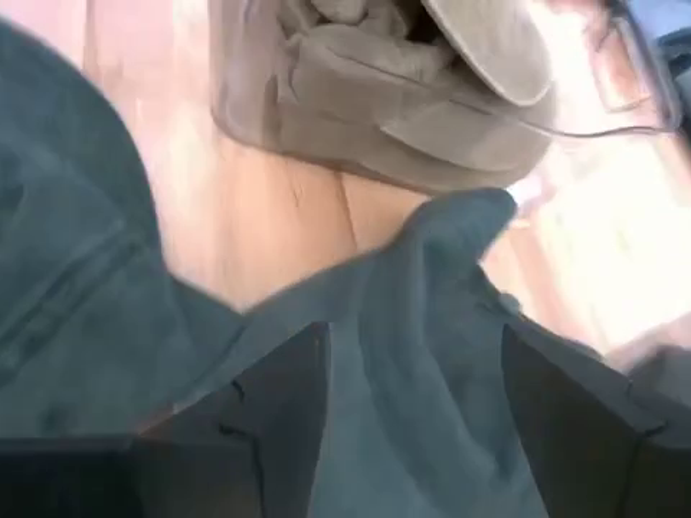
Question: Q: distance between the surface at (398, 55) and the surface at (45, 423) in millimetres?
Answer: 210

Question: Q: distance between the surface at (363, 74) and the surface at (619, 130) in millimetres?
Answer: 316

Question: Q: distance between the surface at (25, 98) and the surface at (310, 184) in millimetres?
Answer: 138

Question: What's the depth to the surface at (25, 98) in millimetres?
Answer: 202

Question: Tell me the distance from the viewpoint to the surface at (619, 130). Use millimetres.
Answer: 418

Question: If I'm looking through this camera, how far away is the surface at (398, 55) in millimetres?
Answer: 224

Question: Camera distance of the surface at (363, 74) in millimetres?
Answer: 226

